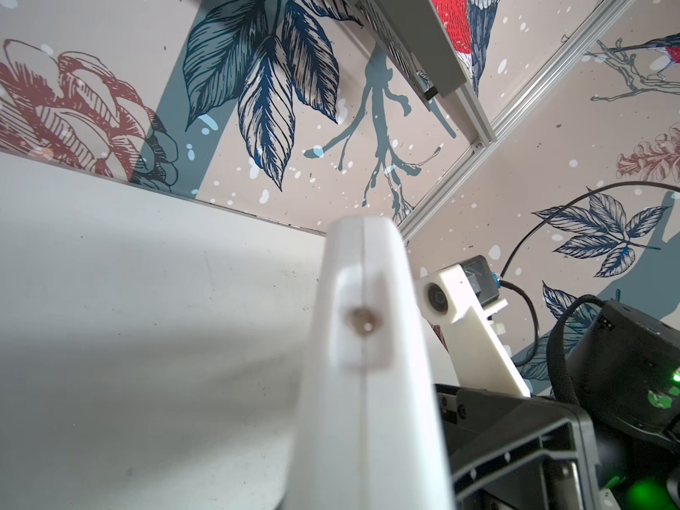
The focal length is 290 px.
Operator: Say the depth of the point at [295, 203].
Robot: 620 mm
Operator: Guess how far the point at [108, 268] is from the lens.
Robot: 308 mm
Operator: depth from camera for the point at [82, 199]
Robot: 341 mm
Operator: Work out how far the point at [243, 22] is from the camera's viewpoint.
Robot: 369 mm
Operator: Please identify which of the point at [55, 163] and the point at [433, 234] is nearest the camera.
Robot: The point at [55, 163]
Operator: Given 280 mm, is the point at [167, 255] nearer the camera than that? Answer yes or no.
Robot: No
